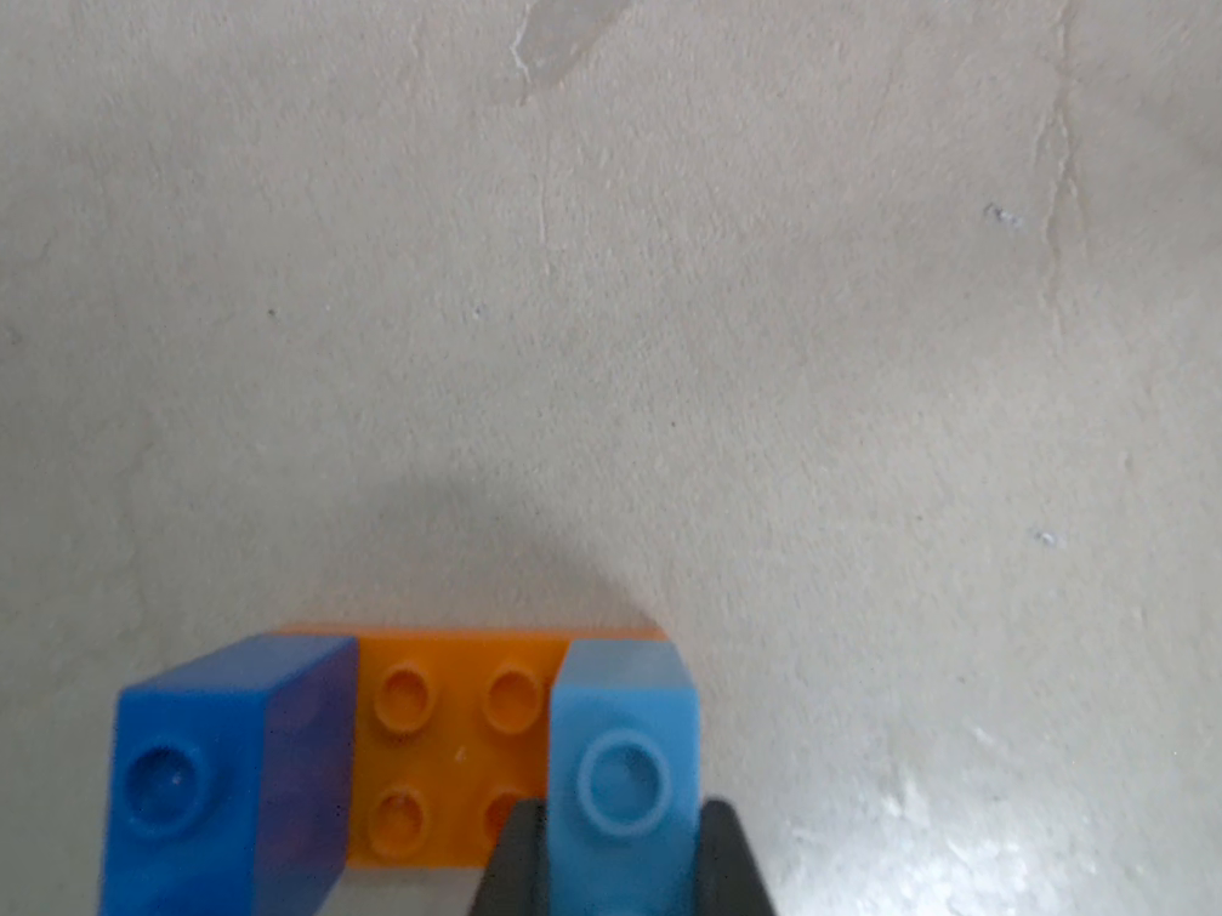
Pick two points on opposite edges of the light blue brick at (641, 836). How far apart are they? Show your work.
Real size ≈ 1.5 cm
Edges: (546, 836), (695, 837)
Size in pixels = sqrt((695 - 546)^2 + (837 - 836)^2) = 149 px
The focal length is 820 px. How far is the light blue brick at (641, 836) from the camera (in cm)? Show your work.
Depth = focal length * real size / size in pixels = 820 * 1.5 / 149 = 8.3 cm
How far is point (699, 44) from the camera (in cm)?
14.6
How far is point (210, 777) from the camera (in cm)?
8.3
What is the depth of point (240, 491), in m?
0.132
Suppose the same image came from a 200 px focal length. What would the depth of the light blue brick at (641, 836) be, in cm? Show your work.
Depth = focal length * real size / size in pixels = 200 * 1.5 / 149 = 2.0 cm
